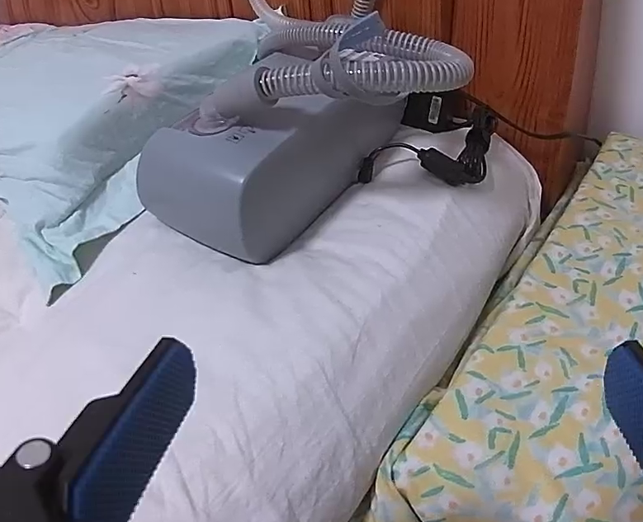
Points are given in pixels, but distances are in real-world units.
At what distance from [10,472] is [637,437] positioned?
118mm

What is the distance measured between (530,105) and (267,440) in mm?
413

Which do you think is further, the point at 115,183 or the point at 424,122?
the point at 424,122

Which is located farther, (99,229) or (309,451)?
(99,229)

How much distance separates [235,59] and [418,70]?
1.028 ft

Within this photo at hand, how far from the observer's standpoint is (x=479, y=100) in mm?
476

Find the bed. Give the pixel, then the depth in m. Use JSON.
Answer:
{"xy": [21, 335], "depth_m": 0.373}

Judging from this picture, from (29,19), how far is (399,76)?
4.139 ft

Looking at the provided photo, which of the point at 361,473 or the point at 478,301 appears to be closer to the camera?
the point at 361,473

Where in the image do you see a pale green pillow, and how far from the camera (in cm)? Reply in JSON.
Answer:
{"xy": [78, 120], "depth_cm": 44.3}

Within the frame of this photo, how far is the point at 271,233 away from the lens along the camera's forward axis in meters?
0.38

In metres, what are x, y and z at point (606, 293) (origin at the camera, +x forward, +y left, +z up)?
(0.375, -0.234, -0.031)

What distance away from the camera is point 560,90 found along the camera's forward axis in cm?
45.1

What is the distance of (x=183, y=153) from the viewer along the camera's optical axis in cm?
37.1

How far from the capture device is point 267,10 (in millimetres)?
569

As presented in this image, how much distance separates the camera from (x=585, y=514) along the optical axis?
0.25 meters

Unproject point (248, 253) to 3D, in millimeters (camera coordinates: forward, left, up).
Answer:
(375, 55, 5)

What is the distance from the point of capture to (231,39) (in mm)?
550

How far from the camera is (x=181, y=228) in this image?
1.367ft
